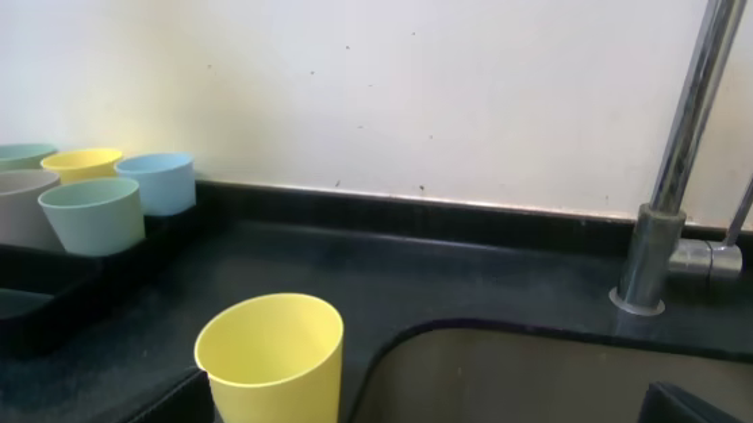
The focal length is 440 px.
Does the yellow cup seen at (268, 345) lie to the right of the gripper in the frame?
(A) No
(B) Yes
A
Toward which side of the frame must the faucet be moved to get to the yellow cup? Pick left or right.
(A) left
(B) right
A
Does the yellow cup need to move down or up in the image so that it reaches the faucet?
(A) down
(B) up
B
Looking at this image, if the gripper moves 3 inches forward, will the fingertips travel beyond the yellow cup?
(A) Yes
(B) No
B
